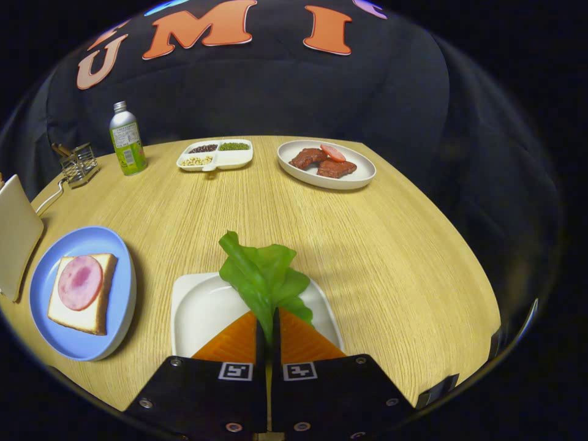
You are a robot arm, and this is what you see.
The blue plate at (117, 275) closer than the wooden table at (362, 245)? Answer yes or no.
Yes.

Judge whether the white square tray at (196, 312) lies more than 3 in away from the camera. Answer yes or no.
Yes.

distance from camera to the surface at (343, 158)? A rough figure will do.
0.41 m.

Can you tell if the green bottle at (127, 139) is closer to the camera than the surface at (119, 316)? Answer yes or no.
No.

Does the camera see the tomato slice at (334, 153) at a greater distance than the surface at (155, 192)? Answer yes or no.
Yes.

